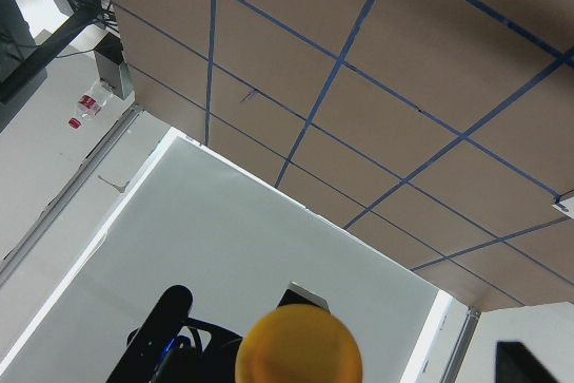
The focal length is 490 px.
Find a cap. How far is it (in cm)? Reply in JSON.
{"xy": [298, 367], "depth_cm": 15.4}
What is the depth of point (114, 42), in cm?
131.2
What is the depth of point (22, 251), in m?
1.256
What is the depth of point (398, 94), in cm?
80.4
